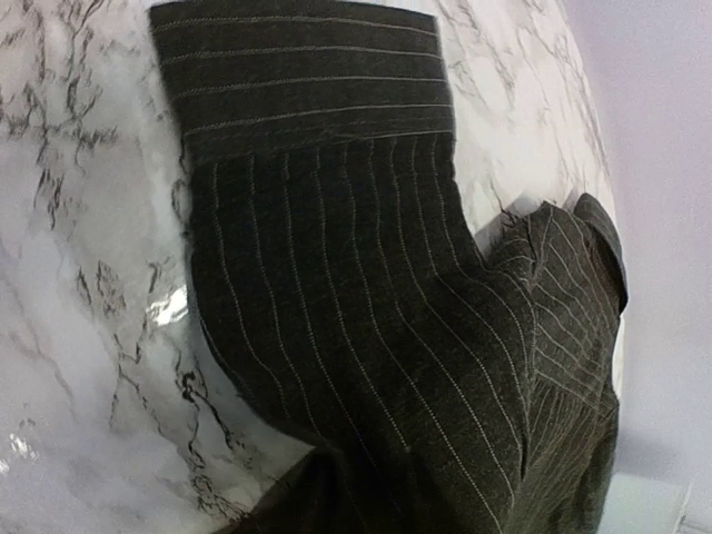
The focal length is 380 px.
- Tell me which way, left or right, the TCP should go for the fabric at <441, 373>.
- Right.
- What's the forward offset of the fabric at <441, 373> from the fingertips along the tool axis? Roughly is fine.
- 3 centimetres.
